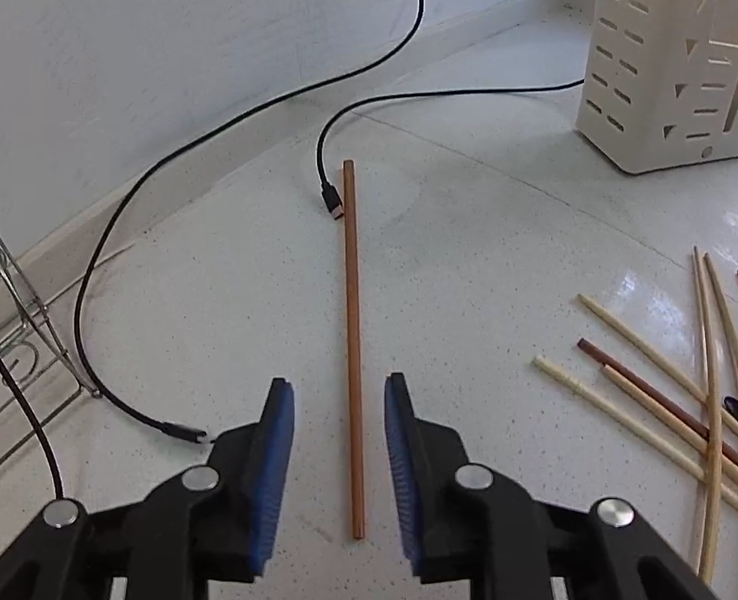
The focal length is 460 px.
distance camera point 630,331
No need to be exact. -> Roughly 22 centimetres
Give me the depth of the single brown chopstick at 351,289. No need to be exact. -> Roughly 25 centimetres
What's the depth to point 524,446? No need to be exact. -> Roughly 19 centimetres
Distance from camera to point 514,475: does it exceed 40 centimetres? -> No
